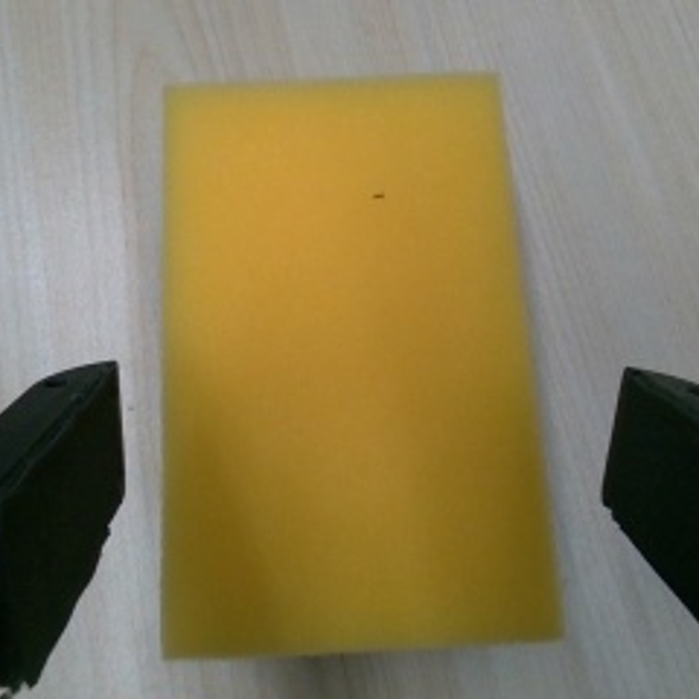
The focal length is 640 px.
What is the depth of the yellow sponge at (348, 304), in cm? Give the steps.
Physical size ≈ 10.8 cm
Endpoints: (339, 81), (363, 649)
Size in pixels = √((363 - 339)² + (649 - 81)²) = 569 px
Depth = focal length × physical size / size in pixels = 640 × 10.8 / 569 = 12.1 cm
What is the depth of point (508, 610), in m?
0.11
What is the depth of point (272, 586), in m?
0.11
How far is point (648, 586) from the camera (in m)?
0.14
